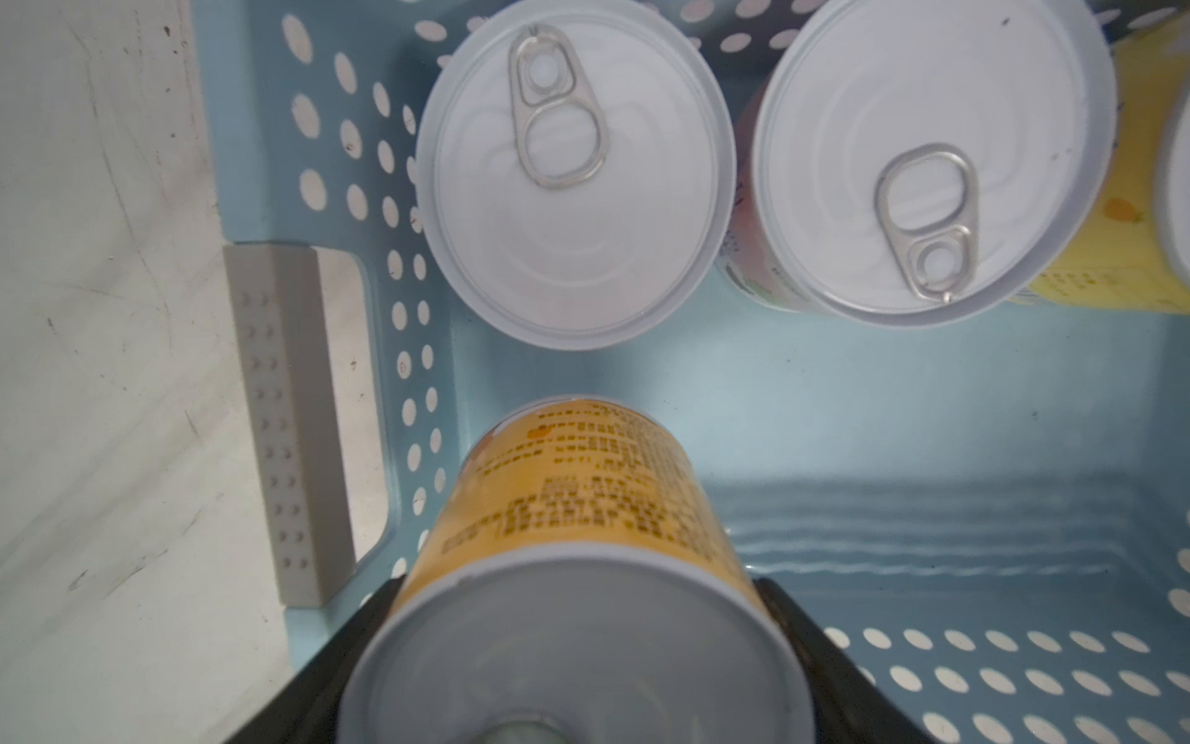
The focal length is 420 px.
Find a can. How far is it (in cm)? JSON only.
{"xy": [576, 153], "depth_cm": 9.9}
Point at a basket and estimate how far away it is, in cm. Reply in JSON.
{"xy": [948, 478], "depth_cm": 16.8}
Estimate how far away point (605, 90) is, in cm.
9.6
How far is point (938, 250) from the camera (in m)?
0.10
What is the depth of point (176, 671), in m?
0.21
